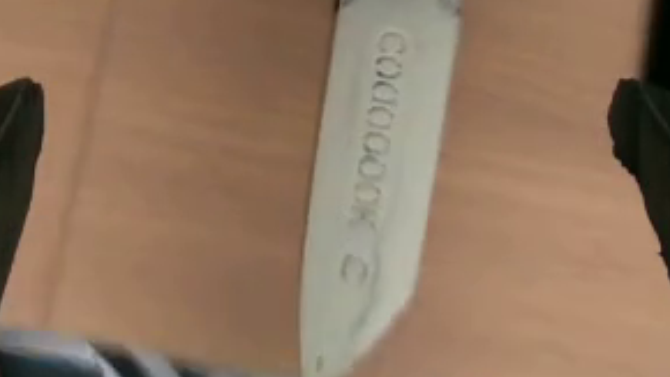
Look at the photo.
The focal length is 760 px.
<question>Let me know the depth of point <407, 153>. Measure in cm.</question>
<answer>The camera is 27.1 centimetres from point <407, 153>.</answer>
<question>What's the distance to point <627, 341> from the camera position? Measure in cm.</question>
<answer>Maybe 29.5 centimetres.</answer>
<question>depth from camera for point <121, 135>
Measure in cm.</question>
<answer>That's 27.5 centimetres.</answer>
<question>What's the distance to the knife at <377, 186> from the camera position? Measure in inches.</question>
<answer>About 10.6 inches from the camera.</answer>
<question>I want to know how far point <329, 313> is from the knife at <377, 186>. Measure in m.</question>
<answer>Approximately 0.048 metres.</answer>
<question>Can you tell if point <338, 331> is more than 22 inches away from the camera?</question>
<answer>No.</answer>
